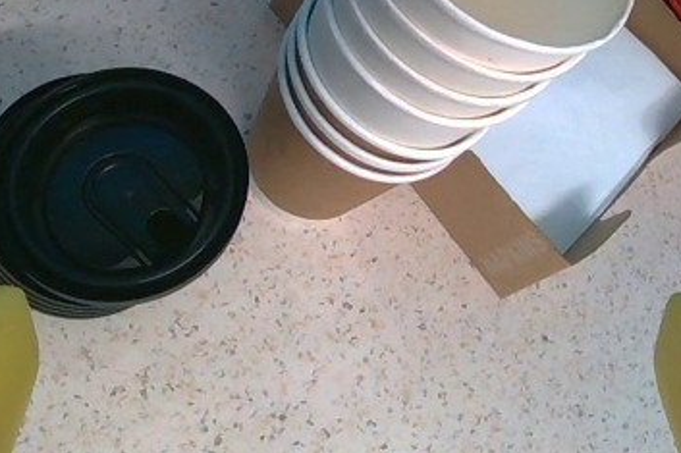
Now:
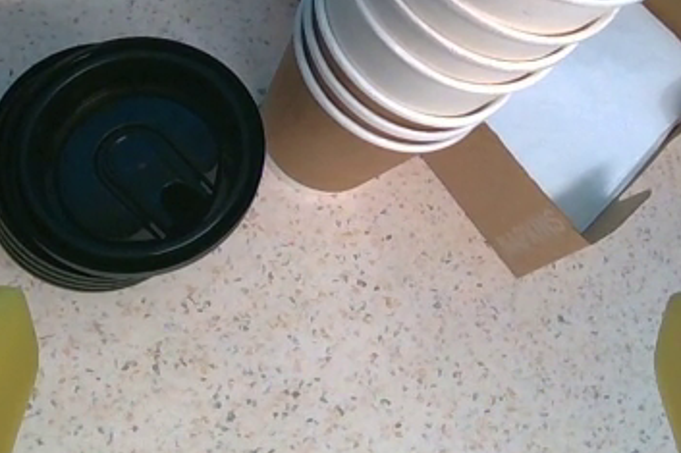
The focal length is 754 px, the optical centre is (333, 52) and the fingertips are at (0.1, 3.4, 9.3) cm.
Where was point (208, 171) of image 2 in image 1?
[193, 198]
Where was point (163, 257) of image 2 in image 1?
[150, 284]
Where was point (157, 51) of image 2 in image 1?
[143, 81]
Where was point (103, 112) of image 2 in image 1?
[90, 142]
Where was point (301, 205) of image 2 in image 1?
[287, 229]
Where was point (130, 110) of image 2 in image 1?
[117, 139]
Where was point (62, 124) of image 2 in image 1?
[50, 153]
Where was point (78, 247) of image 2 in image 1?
[65, 276]
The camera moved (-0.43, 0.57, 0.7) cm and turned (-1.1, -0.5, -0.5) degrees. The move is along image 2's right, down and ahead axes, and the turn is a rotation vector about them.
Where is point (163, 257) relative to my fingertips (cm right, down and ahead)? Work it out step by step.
In image 1: (150, 284)
Lens distortion: small, but there's too little parallax to triangulate reliably
Depth ≈ 25.6 cm
Right of the camera = (x - centre x) * depth / focal length = (163 - 333) * 25.6 / 754 = -5.8 cm
Down from the camera = (y - centre y) * depth / focal length = (257 - 52) * 25.6 / 754 = 7.0 cm
From the fingertips = (right, down, depth) - fingertips = (-5.8, 7.0, 25.6) - (0.1, 3.4, 9.3) = (-5.9, 3.6, 16.3) cm
Between the fingers? no
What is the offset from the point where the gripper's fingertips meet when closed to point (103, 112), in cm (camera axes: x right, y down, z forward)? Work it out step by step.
In image 1: (90, 142)
Lens distortion: small
Corrected for the turn = (90, 142) rotated by (1.1, 0.5, 0.5) degrees = (97, 125)
Shift in y = 125 - 112 = 13 px
Pixels from centre = 125 - 52 = 73 px
Depth = (focal length * move down - pixels from centre * move ahead) / shift = (754 * 0.57 - 73 * 0.7) / 13 = (429.78 - 51.1) / 13 = 378.68 / 13 = 29.1 cm
Right of the camera = (x - centre x) * depth / focal length = (103 - 333) * 29.1 / 754 = -8.9 cm
Down from the camera = (y - centre y) * depth / focal length = (112 - 52) * 29.1 / 754 = 2.3 cm
From the fingertips = (right, down, depth) - fingertips = (-8.9, 2.3, 29.1) - (0.1, 3.4, 9.3) = (-9.0, -1.1, 19.8) cm
Between the fingers? no
